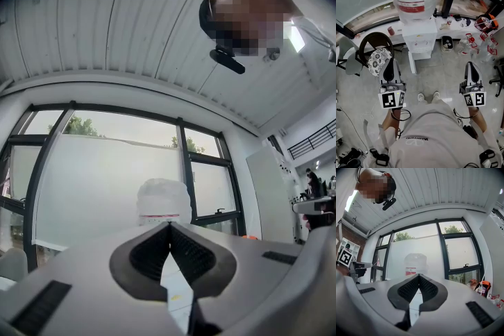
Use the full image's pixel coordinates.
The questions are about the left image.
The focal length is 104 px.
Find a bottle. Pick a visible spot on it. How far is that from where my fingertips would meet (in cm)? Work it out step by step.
Where the fingertips would meet: at (173, 219), depth ≈ 11.0 cm
Bottle: at (162, 201), depth ≈ 42.1 cm
Forward = object depth − fingertip depth = 42.1 − 11.0 = 31.1 cm
Right of the fingertips ≈ -2.4 cm
Down from the fingertips ≈ 6.6 cm
Distance = √(forward² + right² + down²) = √(31.1² + (-2.4)² + 6.6²) = 31.9 cm
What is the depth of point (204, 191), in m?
1.239
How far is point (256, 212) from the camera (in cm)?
107.4
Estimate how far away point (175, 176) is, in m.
1.211
